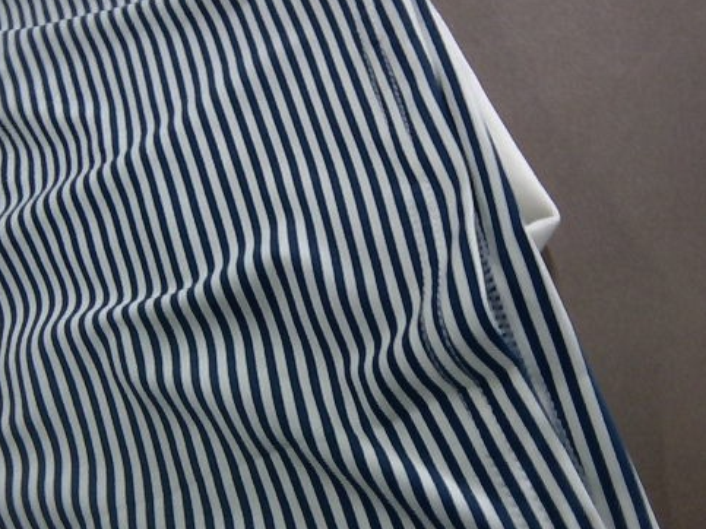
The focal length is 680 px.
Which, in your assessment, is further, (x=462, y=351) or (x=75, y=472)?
(x=75, y=472)

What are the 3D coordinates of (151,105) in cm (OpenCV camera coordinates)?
(-7.9, -6.2, 26.6)

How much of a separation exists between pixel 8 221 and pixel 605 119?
220mm

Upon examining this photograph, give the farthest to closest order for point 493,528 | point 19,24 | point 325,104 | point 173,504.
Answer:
point 19,24 → point 325,104 → point 173,504 → point 493,528

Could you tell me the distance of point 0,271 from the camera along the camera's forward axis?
0.260 metres

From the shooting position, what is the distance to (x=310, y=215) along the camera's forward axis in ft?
0.753

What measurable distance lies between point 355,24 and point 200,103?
0.064 metres

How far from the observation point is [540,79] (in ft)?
0.757

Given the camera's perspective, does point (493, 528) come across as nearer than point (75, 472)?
Yes

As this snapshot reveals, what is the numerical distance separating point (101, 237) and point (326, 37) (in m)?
0.111

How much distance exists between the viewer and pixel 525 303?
19.5cm

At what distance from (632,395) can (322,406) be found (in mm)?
90

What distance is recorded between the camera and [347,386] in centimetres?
21.0

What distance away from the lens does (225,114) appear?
0.251 meters

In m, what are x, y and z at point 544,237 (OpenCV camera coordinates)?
(0.056, -0.008, 0.202)

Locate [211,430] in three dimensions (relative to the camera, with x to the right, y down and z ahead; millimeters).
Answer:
(-46, 54, 216)

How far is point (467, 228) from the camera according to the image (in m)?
0.202

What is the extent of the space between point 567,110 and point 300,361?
0.391 ft

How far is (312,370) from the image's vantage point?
0.216 metres

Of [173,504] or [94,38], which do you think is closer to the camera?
[173,504]

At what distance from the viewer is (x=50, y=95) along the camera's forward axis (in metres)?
0.282

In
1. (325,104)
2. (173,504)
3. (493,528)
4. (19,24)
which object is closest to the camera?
(493,528)

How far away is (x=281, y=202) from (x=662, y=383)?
13.3cm
